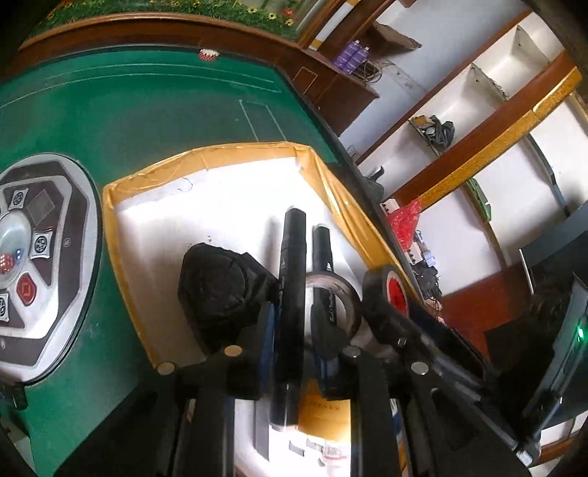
Depth of the spot at pixel column 298, row 298 from the viewer?
Options: 7.0 cm | 13.0 cm | 23.9 cm
Answer:
13.0 cm
Judging from the image, how far is the spot at pixel column 338, row 149 from the spot at pixel column 469, row 307?
Options: 575.3 cm | 56.5 cm | 122.5 cm | 265.4 cm
Answer:
122.5 cm
Please report the distance between the lens and the spot at pixel column 469, row 307.
Options: 202.0 cm | 95.4 cm
Answer:
95.4 cm
Which is at a greater distance from the camera, the spot at pixel column 338, row 149 or the spot at pixel column 183, row 382?
Options: the spot at pixel column 338, row 149 | the spot at pixel column 183, row 382
Answer:
the spot at pixel column 338, row 149
Give the 3D distance separating the spot at pixel column 240, row 170 and the spot at pixel column 183, row 382.
Options: 16.1 cm | 32.8 cm
Answer:
16.1 cm
